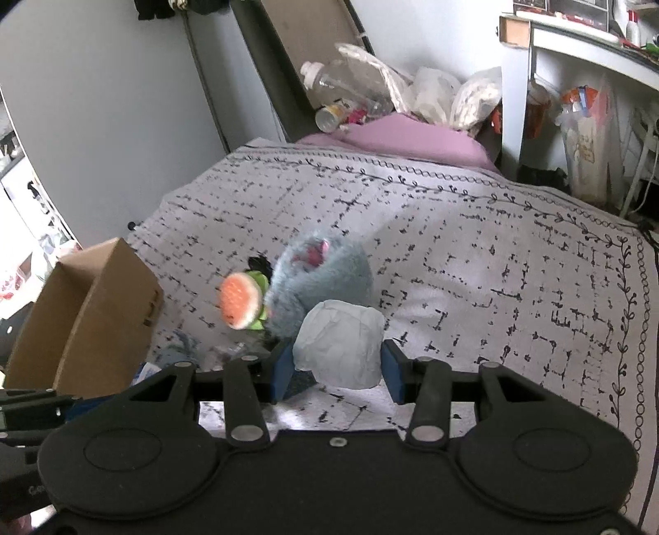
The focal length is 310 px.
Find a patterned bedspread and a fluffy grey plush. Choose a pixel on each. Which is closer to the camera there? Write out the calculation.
Patterned bedspread: at (488, 268), depth ~ 27.2 cm
Fluffy grey plush: at (323, 266), depth ~ 23.5 cm
Compare the depths: 23.5 < 27.2
Closer: fluffy grey plush
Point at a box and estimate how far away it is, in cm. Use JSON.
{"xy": [83, 342], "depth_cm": 19.9}
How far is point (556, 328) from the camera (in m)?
0.21
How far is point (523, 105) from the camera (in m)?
0.36
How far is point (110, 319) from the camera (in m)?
0.24
